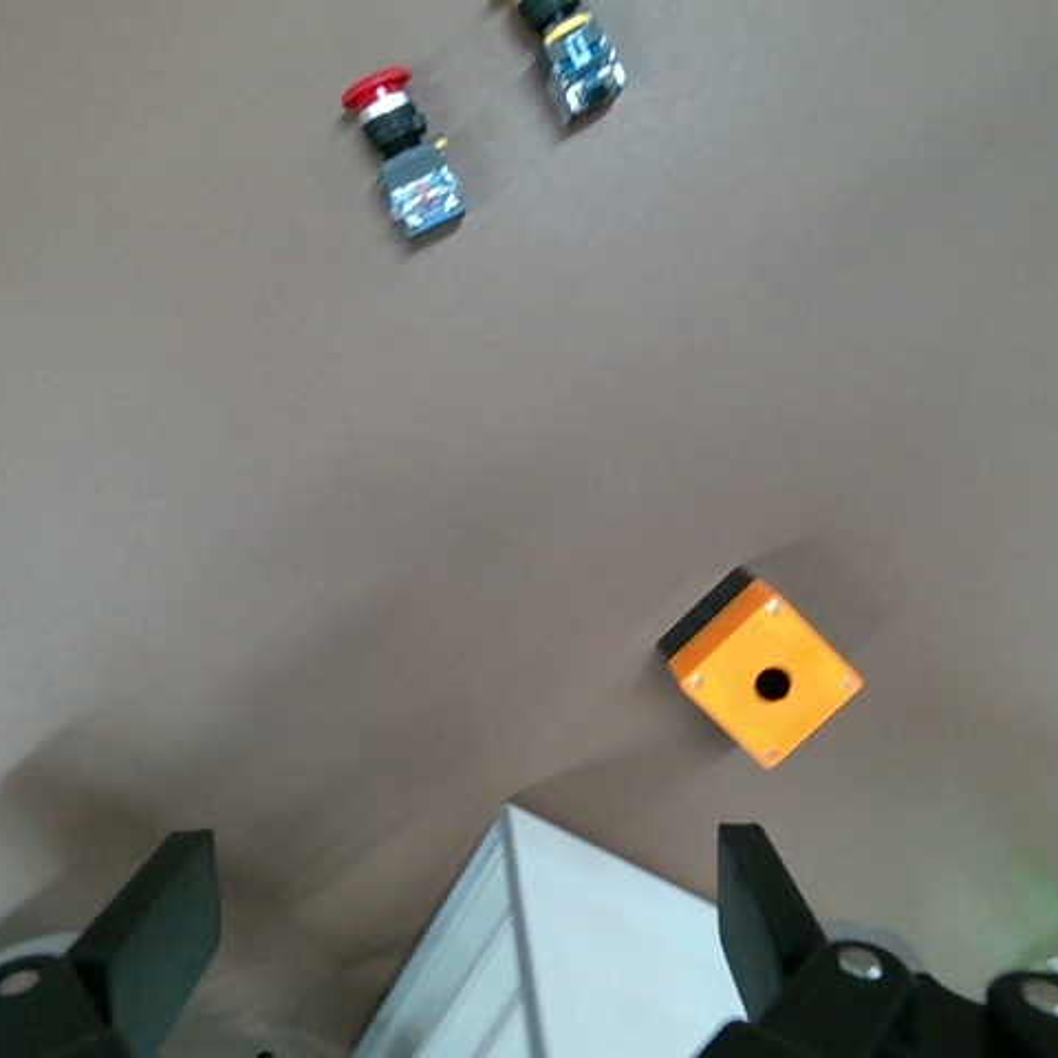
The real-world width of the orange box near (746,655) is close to 9.8 cm.
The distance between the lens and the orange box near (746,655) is 46.6 cm.
